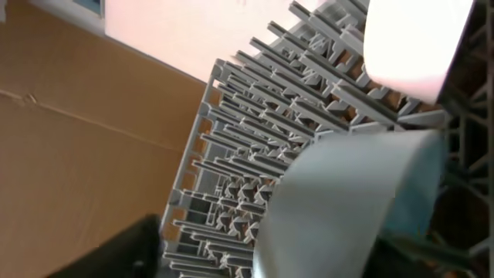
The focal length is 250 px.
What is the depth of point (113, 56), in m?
0.635
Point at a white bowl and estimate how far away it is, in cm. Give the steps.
Location: (408, 38)
Opposite edges: (366, 21), (456, 53)
Size in pixels = sqrt((456 - 366)^2 + (53 - 21)^2) = 96 px
Real size ≈ 5.2 cm
Distance = focal length * real size / size in pixels = 250 * 5.2 / 96 = 13.5 cm
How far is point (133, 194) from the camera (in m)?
0.631
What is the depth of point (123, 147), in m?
0.629
